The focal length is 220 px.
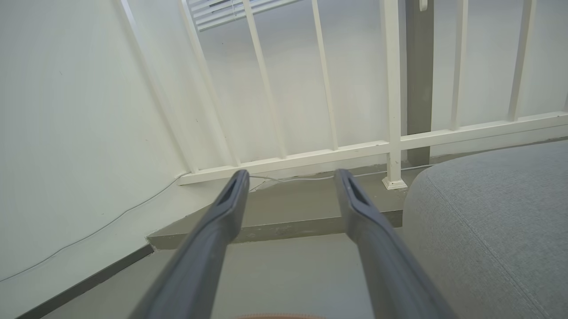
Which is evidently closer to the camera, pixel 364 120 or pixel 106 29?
pixel 106 29

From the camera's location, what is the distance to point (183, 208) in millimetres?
900

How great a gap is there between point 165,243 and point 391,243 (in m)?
0.956

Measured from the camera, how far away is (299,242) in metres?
0.729

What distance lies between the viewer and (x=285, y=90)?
0.907 meters

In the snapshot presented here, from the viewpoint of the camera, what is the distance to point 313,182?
91.3 cm

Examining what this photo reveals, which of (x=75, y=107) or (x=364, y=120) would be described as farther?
(x=364, y=120)

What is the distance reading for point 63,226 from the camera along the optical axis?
666 millimetres

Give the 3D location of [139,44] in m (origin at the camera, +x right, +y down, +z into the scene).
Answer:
(-0.464, -0.369, 0.685)

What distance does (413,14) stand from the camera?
69.6 centimetres

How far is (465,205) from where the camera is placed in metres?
0.311

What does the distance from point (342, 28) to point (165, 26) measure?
63.1 cm

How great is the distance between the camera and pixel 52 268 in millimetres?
669

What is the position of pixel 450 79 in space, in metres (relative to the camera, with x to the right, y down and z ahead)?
(0.586, -0.280, 0.744)

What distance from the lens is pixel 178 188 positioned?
2.852 feet

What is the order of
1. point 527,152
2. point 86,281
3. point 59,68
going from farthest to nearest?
1. point 86,281
2. point 59,68
3. point 527,152

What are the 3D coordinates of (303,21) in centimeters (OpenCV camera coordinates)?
(7.5, -50.9, 79.7)

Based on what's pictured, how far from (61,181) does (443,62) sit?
1300mm

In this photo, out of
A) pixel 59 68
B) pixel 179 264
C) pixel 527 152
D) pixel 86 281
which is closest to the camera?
pixel 179 264

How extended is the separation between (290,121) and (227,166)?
33.5 cm

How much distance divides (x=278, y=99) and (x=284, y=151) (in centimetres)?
27.5

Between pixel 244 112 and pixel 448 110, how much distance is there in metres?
0.787

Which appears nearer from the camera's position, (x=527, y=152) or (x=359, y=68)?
(x=527, y=152)
